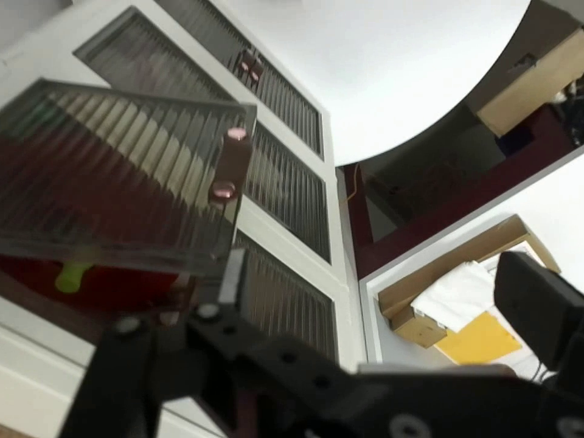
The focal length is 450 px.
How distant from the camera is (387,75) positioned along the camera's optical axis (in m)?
0.942

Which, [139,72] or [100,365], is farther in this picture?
[139,72]

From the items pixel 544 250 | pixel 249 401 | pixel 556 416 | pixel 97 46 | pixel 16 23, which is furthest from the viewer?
pixel 544 250

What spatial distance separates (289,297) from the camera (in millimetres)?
515

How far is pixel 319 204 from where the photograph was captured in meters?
0.685

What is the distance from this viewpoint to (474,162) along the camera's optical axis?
1.686 meters

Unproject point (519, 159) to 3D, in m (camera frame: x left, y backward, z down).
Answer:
(-0.559, -1.102, -0.146)

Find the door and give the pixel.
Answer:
(97,176)

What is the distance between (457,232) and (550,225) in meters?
0.218

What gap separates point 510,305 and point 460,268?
0.970 m

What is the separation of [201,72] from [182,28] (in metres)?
0.092

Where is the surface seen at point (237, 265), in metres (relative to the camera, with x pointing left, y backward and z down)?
(0.017, -0.142, 0.015)

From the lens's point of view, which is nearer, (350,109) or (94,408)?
(94,408)

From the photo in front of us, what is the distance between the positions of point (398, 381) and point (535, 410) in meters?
0.026

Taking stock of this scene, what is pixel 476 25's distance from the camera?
2.891ft

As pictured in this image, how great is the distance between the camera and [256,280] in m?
0.490

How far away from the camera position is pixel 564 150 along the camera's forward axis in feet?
3.362

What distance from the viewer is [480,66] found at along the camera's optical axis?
0.927 meters
